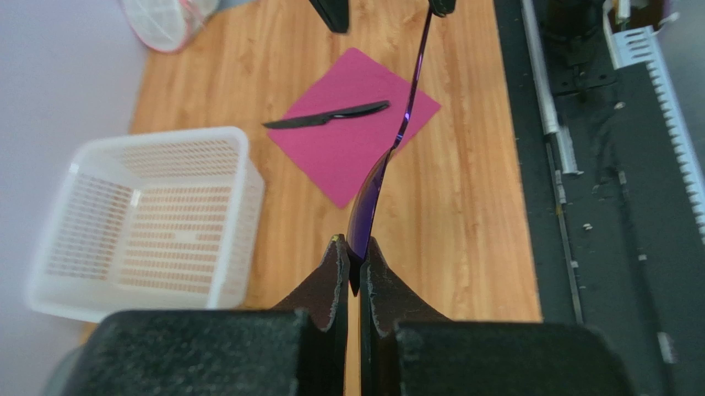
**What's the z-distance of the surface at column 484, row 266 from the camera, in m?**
0.414

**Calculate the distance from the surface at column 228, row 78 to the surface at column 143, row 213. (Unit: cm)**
28.8

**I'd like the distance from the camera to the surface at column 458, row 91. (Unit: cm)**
49.3

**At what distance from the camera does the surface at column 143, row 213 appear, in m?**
0.625

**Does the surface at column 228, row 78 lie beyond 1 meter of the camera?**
No.

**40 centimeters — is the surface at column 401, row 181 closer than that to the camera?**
No.

